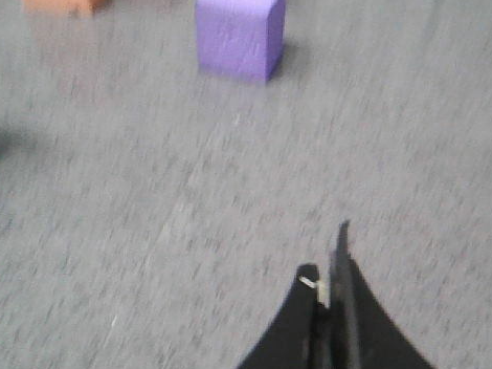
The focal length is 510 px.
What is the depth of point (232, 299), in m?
0.269
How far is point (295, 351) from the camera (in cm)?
7.9
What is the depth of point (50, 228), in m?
0.294
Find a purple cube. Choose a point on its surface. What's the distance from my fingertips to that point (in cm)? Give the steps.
Where the fingertips would meet: pixel (332, 302), depth ≈ 11.7 cm
Purple cube: pixel (240, 11), depth ≈ 39.3 cm
Ahead = object depth - fingertip depth = 39.3 - 11.7 = 27.6 cm
Right of the fingertips ≈ -6.3 cm
Down from the fingertips ≈ -14.6 cm
Distance = √(ahead² + right² + down²) = √(27.6² + (-6.3)² + (-14.6)²) = 31.9 cm
